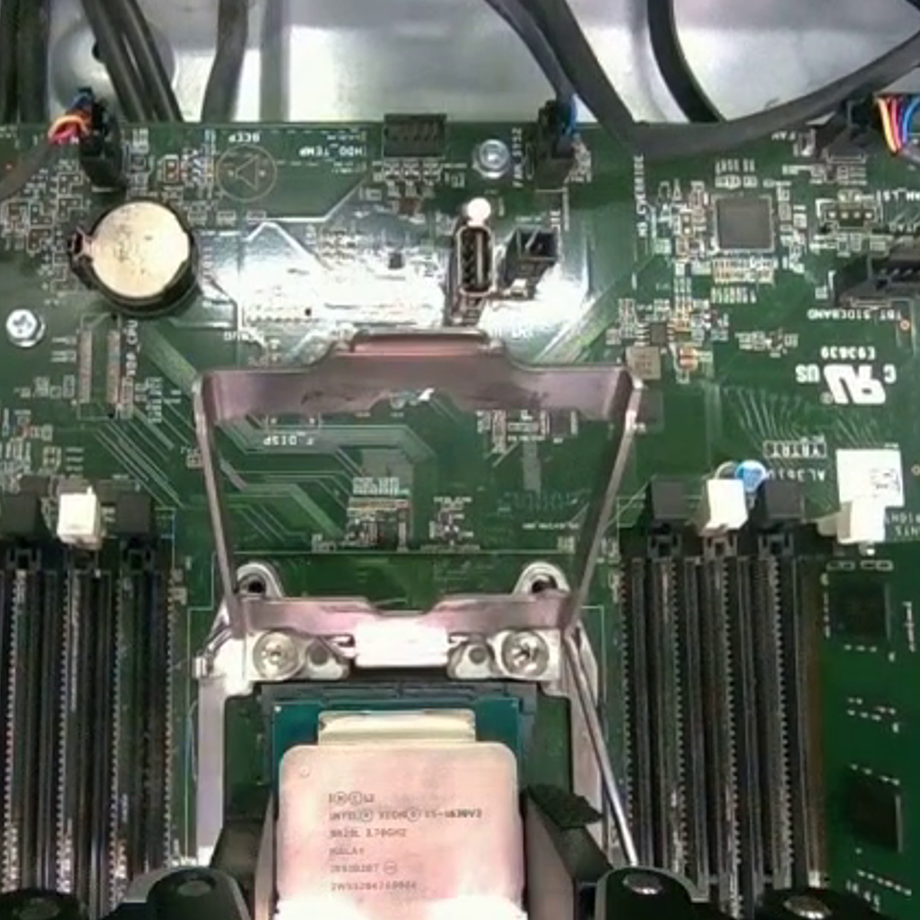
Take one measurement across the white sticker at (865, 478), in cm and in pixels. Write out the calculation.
Physical span ≈ 1.3 cm
Opposite edges: (838, 478), (901, 478)
Apparent span = 901 - 838 = 63 px
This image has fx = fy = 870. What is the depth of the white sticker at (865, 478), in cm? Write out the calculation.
Distance from the camera = focal length * physical span / apparent span = 870 * 1.3 / 63 = 18.0 cm
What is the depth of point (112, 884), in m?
0.160
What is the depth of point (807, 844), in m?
0.159
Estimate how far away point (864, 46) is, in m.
0.196
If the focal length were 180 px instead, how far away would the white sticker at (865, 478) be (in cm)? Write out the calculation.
Distance from the camera = focal length * physical span / apparent span = 180 * 1.3 / 63 = 3.7 cm
